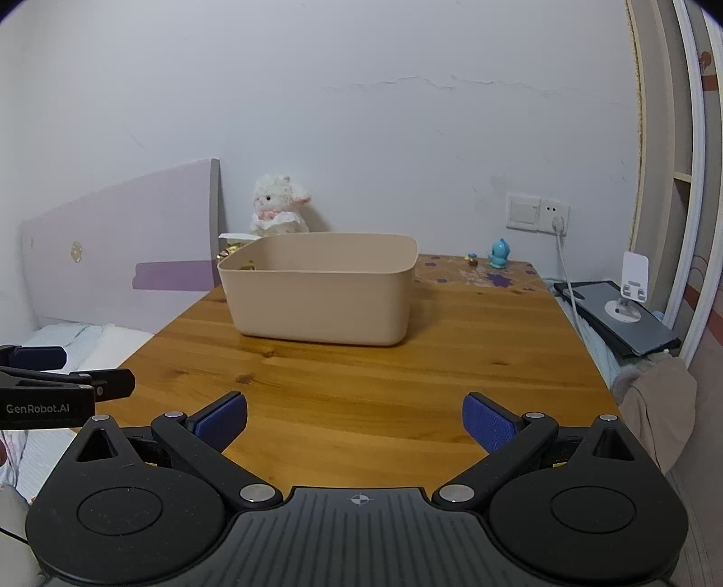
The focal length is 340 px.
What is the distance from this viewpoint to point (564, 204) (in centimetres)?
73.3

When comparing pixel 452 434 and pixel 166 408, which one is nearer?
pixel 452 434

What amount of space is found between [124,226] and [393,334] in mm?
1040

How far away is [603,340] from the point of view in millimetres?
589

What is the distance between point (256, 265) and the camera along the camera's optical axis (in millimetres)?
617

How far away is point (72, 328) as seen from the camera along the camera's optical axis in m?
1.131

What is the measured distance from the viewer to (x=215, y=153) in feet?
2.799

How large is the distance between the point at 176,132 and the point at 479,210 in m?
0.936

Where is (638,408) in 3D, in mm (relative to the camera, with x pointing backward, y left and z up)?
(-441, -505, -167)

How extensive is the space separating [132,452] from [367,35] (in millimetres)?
939

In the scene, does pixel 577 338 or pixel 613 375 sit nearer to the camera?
pixel 577 338

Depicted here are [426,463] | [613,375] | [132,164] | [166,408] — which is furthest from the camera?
[132,164]

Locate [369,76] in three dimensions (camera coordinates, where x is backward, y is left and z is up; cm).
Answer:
(-69.0, -2.2, 60.0)

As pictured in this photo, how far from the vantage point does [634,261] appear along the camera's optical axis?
1.850 ft

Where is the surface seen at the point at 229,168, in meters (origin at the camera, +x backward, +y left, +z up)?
(-0.869, 0.382, 0.436)

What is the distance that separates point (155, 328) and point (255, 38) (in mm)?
1001

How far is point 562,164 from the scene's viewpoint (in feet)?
2.258

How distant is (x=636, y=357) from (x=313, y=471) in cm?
64.1

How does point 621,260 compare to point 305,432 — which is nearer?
point 305,432

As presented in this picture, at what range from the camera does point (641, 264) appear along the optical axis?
552 millimetres

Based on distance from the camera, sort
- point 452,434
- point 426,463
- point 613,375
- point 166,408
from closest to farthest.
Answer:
point 426,463, point 452,434, point 166,408, point 613,375

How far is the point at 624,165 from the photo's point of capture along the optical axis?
63.3 centimetres

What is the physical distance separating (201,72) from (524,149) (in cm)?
94.2
